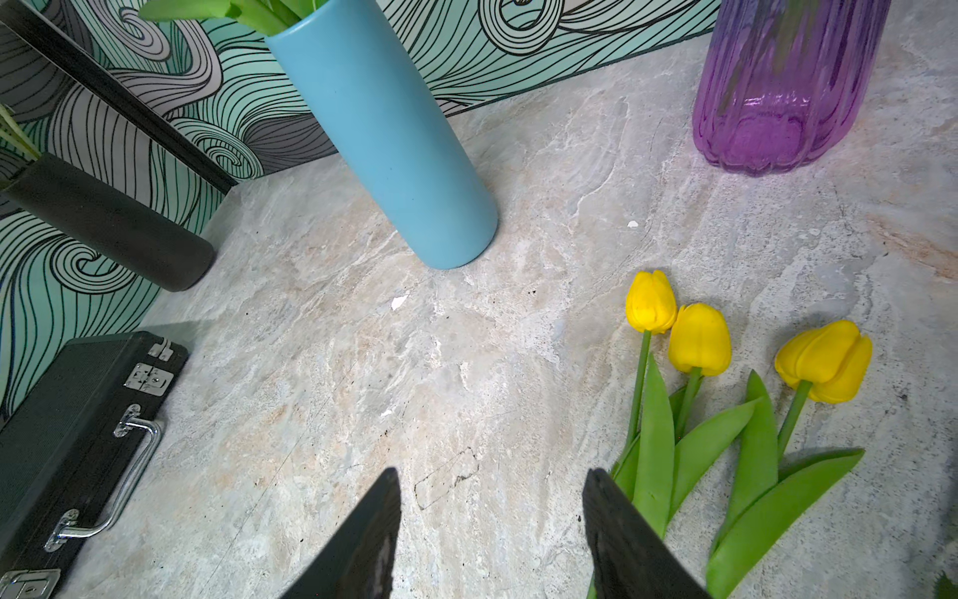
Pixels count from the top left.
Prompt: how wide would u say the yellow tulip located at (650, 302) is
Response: ~3 cm.

